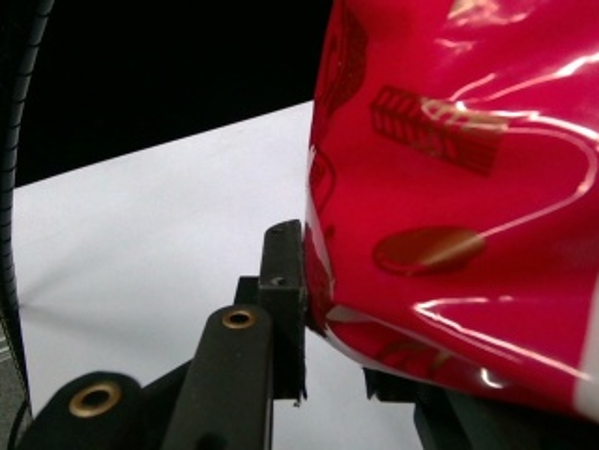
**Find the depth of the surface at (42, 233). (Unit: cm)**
29.0 cm

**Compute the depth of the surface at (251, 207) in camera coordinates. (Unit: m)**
0.308 m

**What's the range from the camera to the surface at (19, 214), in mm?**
308 mm

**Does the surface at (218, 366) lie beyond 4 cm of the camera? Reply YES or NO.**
YES

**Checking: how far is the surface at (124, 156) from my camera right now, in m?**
0.378 m

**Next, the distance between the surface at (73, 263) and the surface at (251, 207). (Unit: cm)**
12.8 cm

